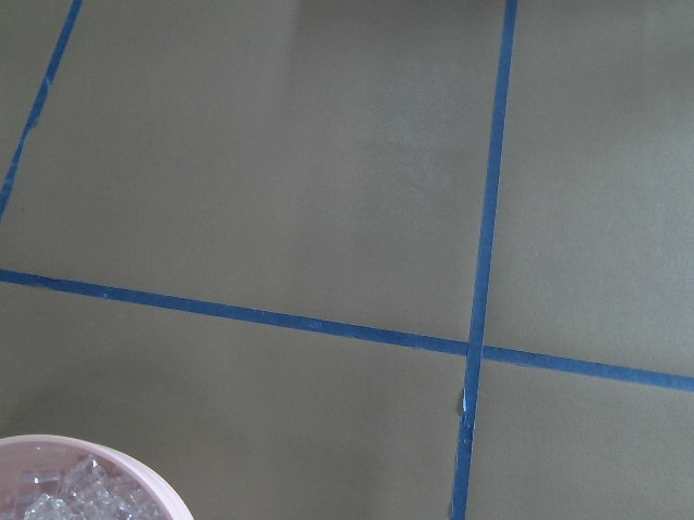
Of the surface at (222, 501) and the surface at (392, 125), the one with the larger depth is the surface at (392, 125).
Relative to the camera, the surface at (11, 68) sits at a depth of forty-six centimetres.
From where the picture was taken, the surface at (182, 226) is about forty-one centimetres away.
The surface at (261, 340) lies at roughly thirty-eight centimetres from the camera.
